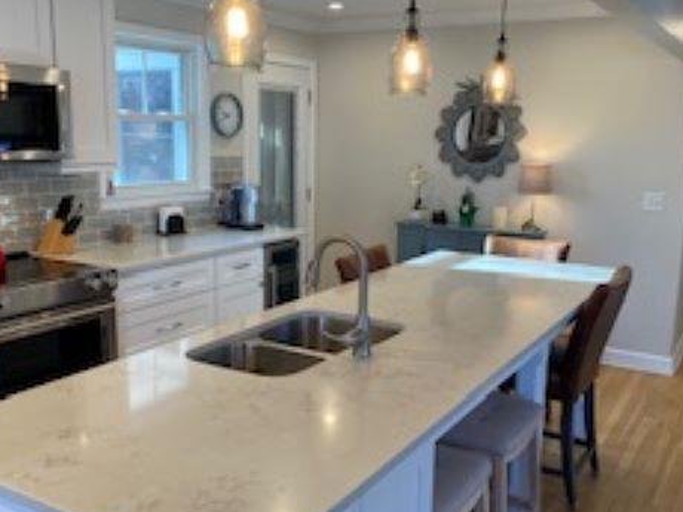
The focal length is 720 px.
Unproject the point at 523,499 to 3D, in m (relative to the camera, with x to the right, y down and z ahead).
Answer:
(0.73, 0.98, 2.85)

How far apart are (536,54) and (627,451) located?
2845mm

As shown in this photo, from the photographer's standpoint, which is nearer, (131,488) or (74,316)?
(131,488)

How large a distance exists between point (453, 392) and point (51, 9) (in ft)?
9.21

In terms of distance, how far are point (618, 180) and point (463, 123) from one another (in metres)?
1.20

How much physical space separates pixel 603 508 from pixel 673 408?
146 centimetres

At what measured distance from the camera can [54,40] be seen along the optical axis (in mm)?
3511

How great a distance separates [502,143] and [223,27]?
3.61 metres

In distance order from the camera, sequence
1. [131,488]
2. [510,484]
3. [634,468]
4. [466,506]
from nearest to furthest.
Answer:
[131,488]
[466,506]
[510,484]
[634,468]

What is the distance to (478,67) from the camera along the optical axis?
5.37 meters

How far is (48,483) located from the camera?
1.35 metres

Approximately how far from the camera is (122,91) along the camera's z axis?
454 cm

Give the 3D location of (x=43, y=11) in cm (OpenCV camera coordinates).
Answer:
(-141, -116, 345)

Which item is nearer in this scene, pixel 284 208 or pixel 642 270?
pixel 642 270

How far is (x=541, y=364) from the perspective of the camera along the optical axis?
9.38ft

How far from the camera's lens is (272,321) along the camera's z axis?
8.34 ft

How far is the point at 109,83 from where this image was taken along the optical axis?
3.83 metres

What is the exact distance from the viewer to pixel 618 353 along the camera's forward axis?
16.6ft

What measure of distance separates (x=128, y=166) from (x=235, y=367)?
2.60 metres

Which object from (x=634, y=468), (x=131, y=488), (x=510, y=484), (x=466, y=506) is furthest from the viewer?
(x=634, y=468)

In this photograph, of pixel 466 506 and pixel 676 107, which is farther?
pixel 676 107

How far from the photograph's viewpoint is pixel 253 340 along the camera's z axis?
7.92 feet

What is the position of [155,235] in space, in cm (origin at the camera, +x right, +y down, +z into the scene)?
(-119, -13, 459)
